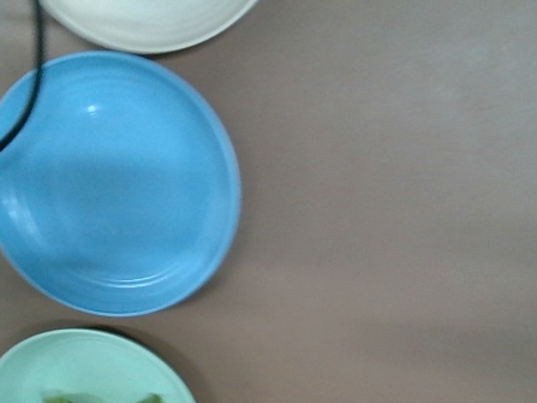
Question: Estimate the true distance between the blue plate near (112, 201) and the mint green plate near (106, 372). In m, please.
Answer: 0.151 metres

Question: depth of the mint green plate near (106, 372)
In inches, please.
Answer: 16.0 inches

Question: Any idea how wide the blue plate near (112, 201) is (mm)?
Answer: 179 millimetres

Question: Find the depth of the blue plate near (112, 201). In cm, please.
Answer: 36.4 centimetres

